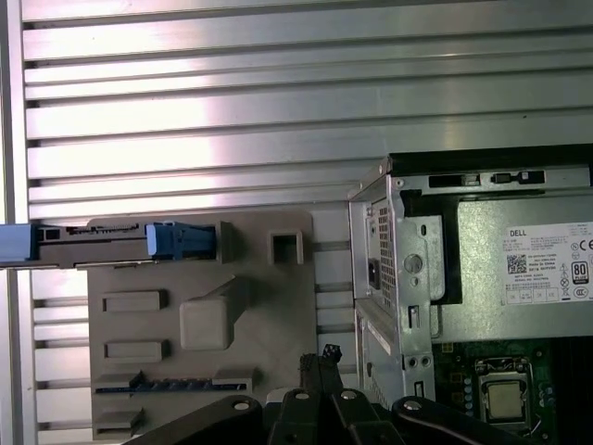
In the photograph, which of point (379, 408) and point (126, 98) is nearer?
point (379, 408)

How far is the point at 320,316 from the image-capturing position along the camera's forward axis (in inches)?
13.88

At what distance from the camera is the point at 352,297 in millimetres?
352

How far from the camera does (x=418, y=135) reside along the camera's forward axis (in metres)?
0.355

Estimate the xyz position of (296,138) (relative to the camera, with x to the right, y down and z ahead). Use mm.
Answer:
(0, -85, 356)

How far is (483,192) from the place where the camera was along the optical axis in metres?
0.191

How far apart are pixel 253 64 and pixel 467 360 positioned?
0.345 metres

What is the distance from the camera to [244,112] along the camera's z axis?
1.173 ft

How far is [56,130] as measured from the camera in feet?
1.186

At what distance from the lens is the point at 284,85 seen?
358 mm

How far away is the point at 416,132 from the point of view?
35.5 cm

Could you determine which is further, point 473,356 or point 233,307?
point 473,356

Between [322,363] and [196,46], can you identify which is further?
[196,46]

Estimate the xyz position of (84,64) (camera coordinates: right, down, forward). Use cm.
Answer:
(-21.2, -16.2, 36.2)

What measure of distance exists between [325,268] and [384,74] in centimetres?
19.7

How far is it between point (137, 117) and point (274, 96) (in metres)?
0.137

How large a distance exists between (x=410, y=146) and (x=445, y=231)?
0.619 feet
